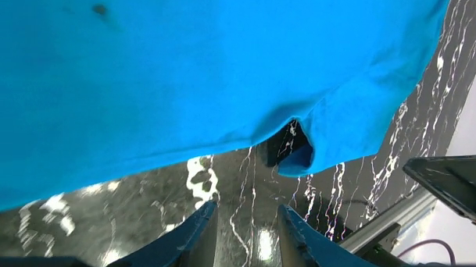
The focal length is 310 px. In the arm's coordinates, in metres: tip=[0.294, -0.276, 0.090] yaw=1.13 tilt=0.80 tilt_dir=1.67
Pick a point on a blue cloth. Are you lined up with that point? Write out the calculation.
Blue cloth: at (129, 78)
Spot straight below the gripper: (175, 161)
Offset right in the image ≈ -0.019 m
Offset up in the image ≈ 0.055 m
Image right, in the arm's axes = (cos(yaw), sin(yaw)) = (cos(1.13), sin(1.13)) = (0.427, 0.904)
Image up, in the arm's axes = (-sin(yaw), cos(yaw)) = (-0.904, 0.427)
Move = offset right · image right + offset up · image up = -0.019 · (0.427, 0.904) + 0.055 · (-0.904, 0.427) = (-0.058, 0.006) m
New position = tip + move = (0.294, -0.276) + (-0.058, 0.006) = (0.236, -0.270) m
Length of the move = √((-0.058)² + 0.006²) = 0.058 m
Lined up (within 0.02 m)? 0.058 ≥ 0.02, so no
